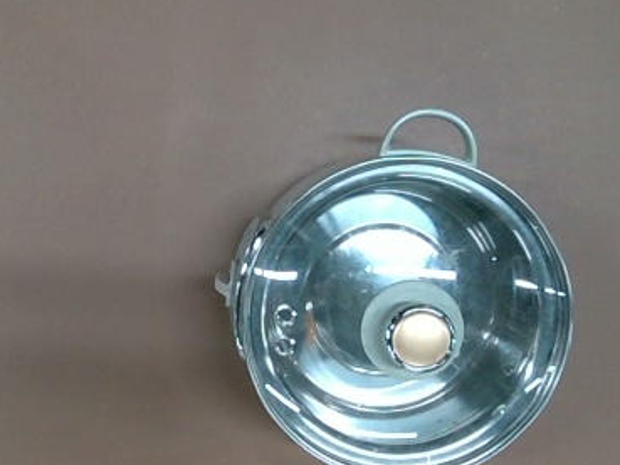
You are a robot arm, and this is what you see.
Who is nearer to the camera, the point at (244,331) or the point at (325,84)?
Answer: the point at (244,331)
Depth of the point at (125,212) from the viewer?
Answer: roughly 590 millimetres
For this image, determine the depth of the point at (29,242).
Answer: roughly 586 millimetres
